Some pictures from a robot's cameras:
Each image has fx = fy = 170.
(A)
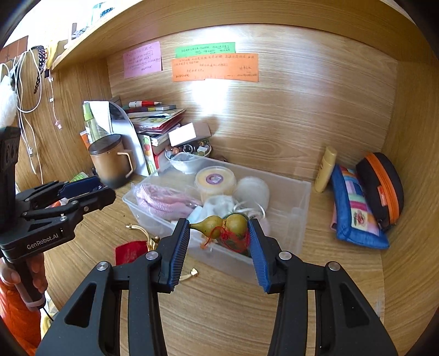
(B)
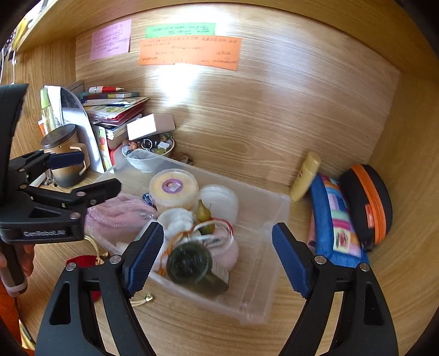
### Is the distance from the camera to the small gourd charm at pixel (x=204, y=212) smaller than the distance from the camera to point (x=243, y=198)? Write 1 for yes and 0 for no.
1

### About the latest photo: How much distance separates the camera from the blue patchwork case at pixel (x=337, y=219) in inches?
8.2 inches

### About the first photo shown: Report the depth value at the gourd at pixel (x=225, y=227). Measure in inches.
4.5 inches

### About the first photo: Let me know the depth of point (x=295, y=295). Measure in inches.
2.0 inches

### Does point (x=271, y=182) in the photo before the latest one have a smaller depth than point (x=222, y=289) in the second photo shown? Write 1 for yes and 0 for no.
0

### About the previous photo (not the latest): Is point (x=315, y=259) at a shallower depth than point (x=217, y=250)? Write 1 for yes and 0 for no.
0

